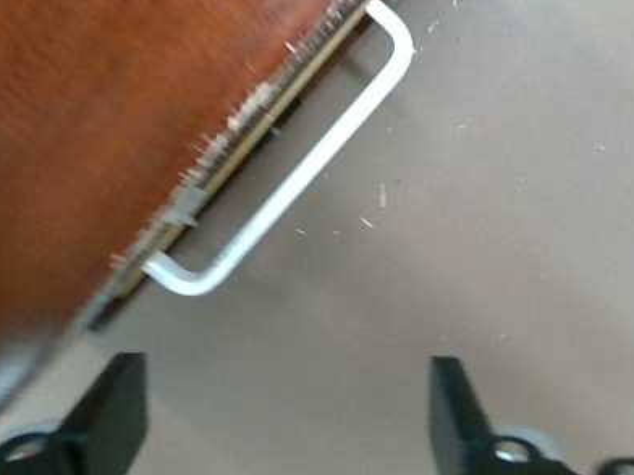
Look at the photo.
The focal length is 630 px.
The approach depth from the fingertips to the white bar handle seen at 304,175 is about 0.154 m.
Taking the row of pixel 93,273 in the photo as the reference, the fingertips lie below it.
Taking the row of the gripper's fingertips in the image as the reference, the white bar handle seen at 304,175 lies above it.
